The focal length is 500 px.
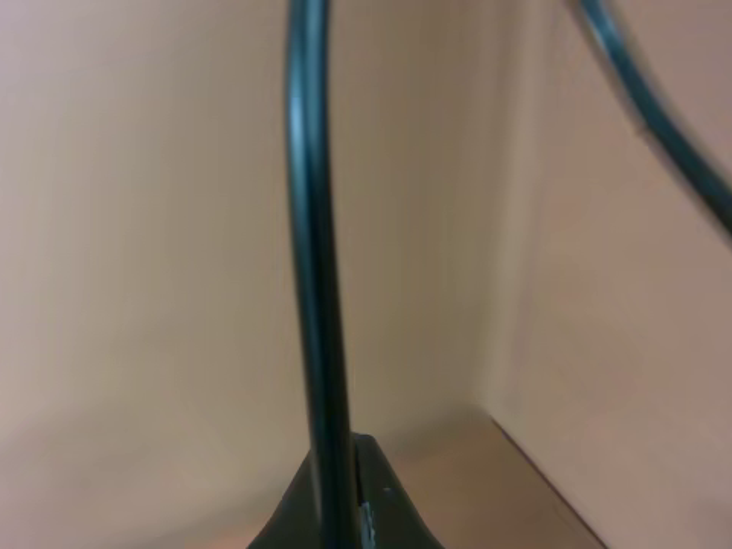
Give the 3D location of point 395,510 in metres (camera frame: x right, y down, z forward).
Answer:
(0.004, 0.030, 0.063)

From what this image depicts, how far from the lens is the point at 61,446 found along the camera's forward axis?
1.148ft

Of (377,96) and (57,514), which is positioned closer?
(377,96)

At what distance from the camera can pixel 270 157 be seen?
32.0 centimetres

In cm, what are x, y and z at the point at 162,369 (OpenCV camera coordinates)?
(-14.9, 7.0, 35.6)

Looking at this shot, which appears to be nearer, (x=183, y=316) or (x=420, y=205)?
(x=183, y=316)

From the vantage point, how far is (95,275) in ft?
1.011

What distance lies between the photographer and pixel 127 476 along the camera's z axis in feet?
1.260

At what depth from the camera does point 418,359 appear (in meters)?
0.453

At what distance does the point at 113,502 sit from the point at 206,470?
0.245 feet

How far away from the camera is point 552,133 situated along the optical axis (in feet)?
1.188

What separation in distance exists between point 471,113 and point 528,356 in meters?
0.220

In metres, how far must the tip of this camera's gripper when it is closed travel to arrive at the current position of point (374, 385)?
0.357

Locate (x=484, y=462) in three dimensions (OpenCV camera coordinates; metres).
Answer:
(0.115, 0.184, 0.485)

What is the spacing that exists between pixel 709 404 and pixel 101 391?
1.293 ft

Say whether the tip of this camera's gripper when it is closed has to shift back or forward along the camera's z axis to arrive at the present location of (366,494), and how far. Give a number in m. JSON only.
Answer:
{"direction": "back", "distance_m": 0.028}

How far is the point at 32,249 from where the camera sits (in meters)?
0.287

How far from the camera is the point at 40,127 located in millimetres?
263

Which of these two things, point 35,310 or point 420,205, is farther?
point 420,205

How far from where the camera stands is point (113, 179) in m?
0.288

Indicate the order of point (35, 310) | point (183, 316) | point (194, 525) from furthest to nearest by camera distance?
point (194, 525) → point (183, 316) → point (35, 310)

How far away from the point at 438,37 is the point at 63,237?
270mm

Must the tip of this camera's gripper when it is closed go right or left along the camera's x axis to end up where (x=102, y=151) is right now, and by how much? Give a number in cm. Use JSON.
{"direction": "left", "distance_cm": 14.9}

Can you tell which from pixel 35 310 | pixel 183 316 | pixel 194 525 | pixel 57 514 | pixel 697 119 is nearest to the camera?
pixel 697 119

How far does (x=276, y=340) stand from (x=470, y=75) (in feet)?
0.796

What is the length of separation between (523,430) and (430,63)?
346mm

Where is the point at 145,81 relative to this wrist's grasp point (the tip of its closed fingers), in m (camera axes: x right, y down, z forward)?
(-0.121, -0.144, 0.179)
